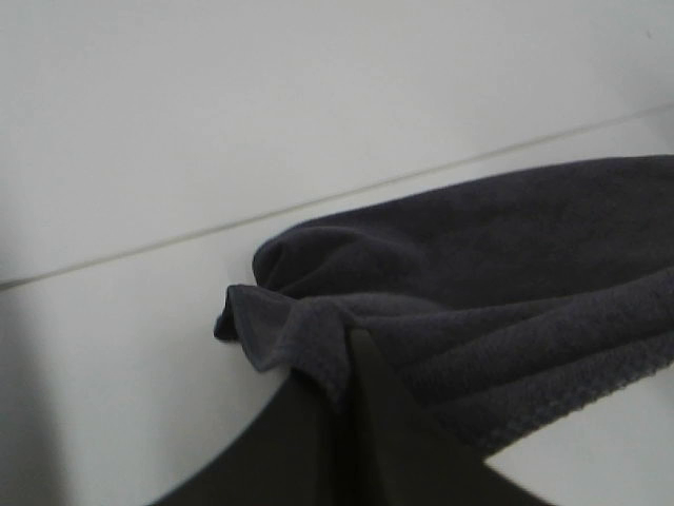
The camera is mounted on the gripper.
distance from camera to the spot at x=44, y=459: 274 mm
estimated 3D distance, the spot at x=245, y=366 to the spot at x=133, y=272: 102 mm
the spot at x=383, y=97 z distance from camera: 460 mm
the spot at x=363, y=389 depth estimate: 90 mm
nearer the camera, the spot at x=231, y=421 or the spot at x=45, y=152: the spot at x=231, y=421
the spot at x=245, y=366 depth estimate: 308 mm
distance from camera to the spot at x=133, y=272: 343 mm
